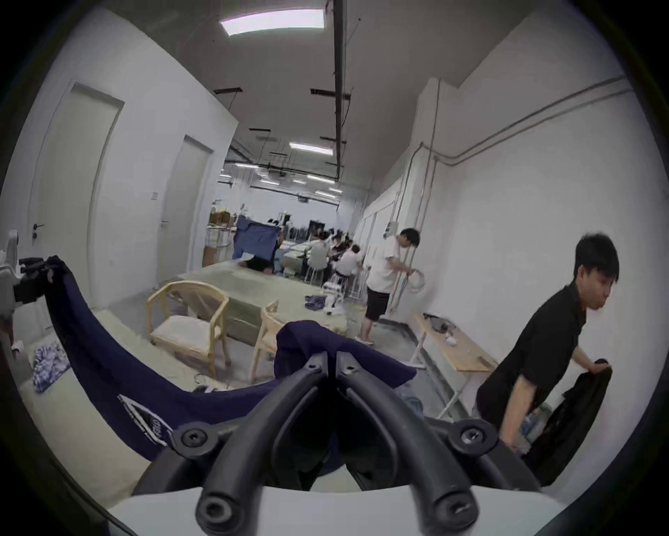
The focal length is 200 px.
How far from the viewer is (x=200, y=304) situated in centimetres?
175.3

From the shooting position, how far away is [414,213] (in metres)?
3.17

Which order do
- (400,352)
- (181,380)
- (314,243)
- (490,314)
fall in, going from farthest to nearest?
1. (314,243)
2. (400,352)
3. (490,314)
4. (181,380)

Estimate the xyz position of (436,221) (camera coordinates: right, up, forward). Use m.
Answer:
(1.738, 0.816, 3.052)

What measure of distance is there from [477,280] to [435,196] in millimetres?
1851

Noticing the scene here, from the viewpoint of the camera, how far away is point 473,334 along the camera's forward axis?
1671 mm

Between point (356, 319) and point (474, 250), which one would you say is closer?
point (474, 250)

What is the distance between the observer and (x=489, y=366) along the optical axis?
1.17 metres

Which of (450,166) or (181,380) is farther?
(450,166)

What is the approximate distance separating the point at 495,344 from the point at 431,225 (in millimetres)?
2280

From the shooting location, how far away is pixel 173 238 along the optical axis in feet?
8.37

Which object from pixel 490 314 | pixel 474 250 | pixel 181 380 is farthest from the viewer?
pixel 474 250

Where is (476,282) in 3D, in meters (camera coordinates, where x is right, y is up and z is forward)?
(1.574, -0.151, 1.829)

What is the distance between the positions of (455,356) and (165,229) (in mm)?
3963

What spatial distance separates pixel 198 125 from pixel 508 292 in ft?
14.76

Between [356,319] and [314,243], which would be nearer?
[356,319]

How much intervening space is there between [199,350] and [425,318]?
7.104 feet

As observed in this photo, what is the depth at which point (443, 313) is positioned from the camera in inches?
92.67

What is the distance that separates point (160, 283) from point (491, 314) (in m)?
4.45

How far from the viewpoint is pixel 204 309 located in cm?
176.3

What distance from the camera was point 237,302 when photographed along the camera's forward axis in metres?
1.77

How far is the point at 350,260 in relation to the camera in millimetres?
4414

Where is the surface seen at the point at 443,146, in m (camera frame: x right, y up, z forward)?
(2.038, 2.288, 2.906)
